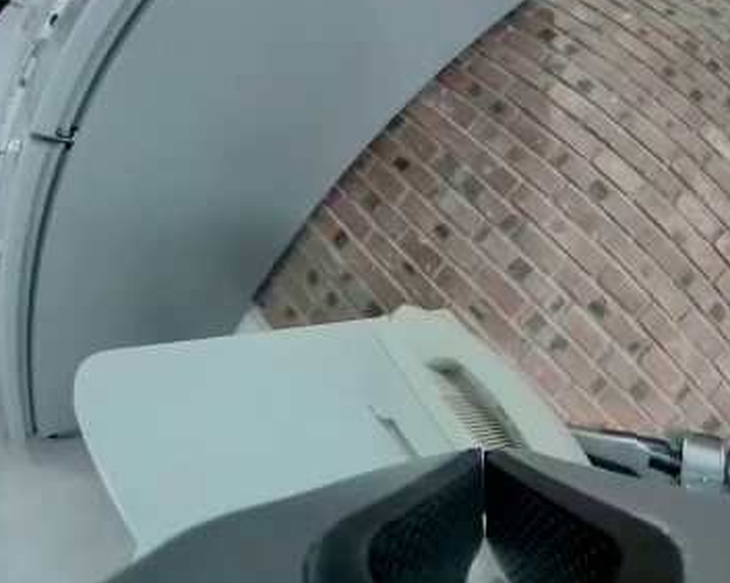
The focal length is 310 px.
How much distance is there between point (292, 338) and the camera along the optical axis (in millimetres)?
258

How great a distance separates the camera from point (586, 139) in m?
0.493

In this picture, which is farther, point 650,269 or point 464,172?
point 464,172

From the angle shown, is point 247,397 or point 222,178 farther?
point 222,178

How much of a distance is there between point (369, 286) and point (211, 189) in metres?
0.375

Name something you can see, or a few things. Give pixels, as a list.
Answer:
- handset [451,389]

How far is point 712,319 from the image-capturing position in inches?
14.25

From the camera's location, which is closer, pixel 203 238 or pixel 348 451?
pixel 348 451

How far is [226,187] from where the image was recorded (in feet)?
1.744

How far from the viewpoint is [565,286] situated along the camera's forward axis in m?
0.521

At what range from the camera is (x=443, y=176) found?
25.43 inches

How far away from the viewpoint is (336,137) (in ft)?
1.942

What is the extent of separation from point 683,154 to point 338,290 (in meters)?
0.837

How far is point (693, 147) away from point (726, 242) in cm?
21.8

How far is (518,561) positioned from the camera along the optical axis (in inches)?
2.97

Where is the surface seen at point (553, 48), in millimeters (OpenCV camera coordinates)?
(379, -570, 518)

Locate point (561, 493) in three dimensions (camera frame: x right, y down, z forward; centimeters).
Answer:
(4.7, 5.3, 6.0)

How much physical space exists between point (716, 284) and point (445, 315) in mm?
574
